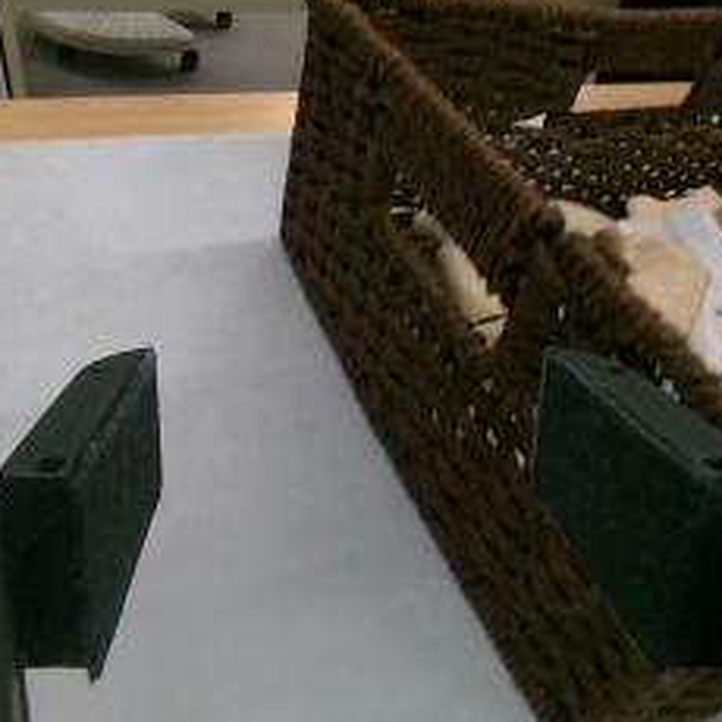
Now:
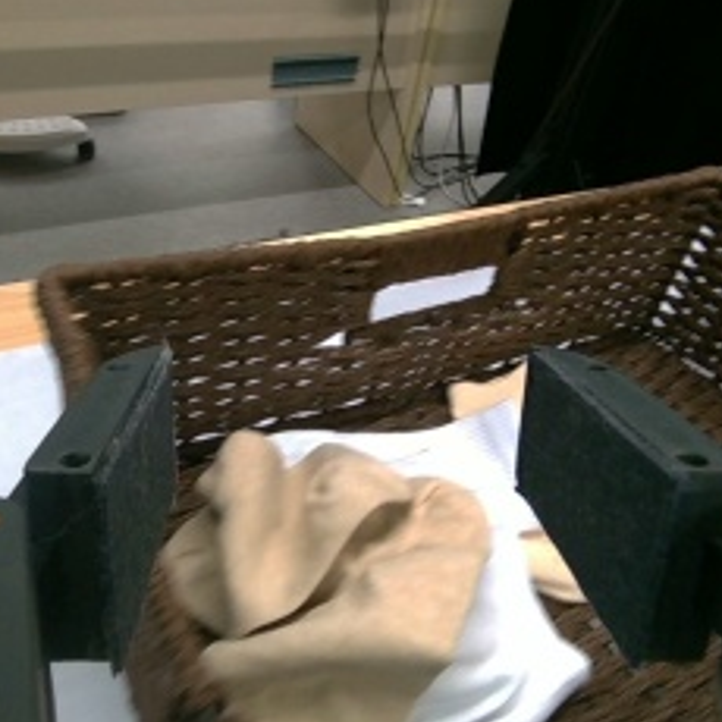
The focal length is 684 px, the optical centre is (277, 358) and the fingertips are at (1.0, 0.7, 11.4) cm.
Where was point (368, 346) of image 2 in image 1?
[567, 134]
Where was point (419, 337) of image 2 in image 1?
[613, 135]
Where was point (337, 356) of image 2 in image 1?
[538, 137]
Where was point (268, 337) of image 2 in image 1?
[481, 103]
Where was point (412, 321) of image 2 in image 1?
[611, 118]
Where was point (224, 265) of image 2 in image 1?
[466, 8]
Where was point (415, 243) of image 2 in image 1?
[636, 23]
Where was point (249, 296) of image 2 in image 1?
[476, 51]
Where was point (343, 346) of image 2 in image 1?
[543, 129]
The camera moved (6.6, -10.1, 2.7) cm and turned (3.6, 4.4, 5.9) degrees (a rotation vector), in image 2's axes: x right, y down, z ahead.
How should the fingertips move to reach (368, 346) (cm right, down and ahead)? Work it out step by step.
Same point in image 1: (567, 134)
Lens distortion: small
With the camera's turn undone = (567, 134) rotated by (-3.6, -4.4, -5.9) degrees = (481, 162)
Parallax in y = 162 - 346 = -184 px
Pixels from centre = 162 - 358 = -196 px
Depth = (focal length × move down - pixels from centre × move ahead) / parallax = (684 × (-10.1) - (-196) × 2.7) / (-184) = (-6908.4 - (-529.2)) / (-184) = -6379.2 / (-184) = 34.7 cm
Right of the camera = (x - centre x) × depth / focal length = (368 - 277) × 34.7 / 684 = 4.6 cm
Down from the camera = (y - centre y) × depth / focal length = (346 - 358) × 34.7 / 684 = -0.6 cm
Offset = (right, down, depth) - fingertips = (4.6, -0.6, 34.7) - (1.0, 0.7, 11.4) = (3.6, -1.3, 23.3) cm
If I closed now, would that point be between the fingertips? no
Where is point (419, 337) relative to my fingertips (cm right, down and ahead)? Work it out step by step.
Same point in image 1: (613, 135)
Lens distortion: small
With the camera's turn undone = (613, 135) rotated by (-3.6, -4.4, -5.9) degrees = (524, 159)
Parallax in y = 159 - 337 = -178 px
Pixels from centre = 159 - 358 = -199 px
Depth = (focal length × move down - pixels from centre × move ahead) / parallax = (684 × (-10.1) - (-199) × 2.7) / (-178) = (-6908.4 - (-537.3)) / (-178) = -6371.1 / (-178) = 35.8 cm
Right of the camera = (x - centre x) × depth / focal length = (419 - 277) × 35.8 / 684 = 7.4 cm
Down from the camera = (y - centre y) × depth / focal length = (337 - 358) × 35.8 / 684 = -1.1 cm
Offset = (right, down, depth) - fingertips = (7.4, -1.1, 35.8) - (1.0, 0.7, 11.4) = (6.4, -1.8, 24.4) cm
If I closed now, would that point be between the fingertips? no
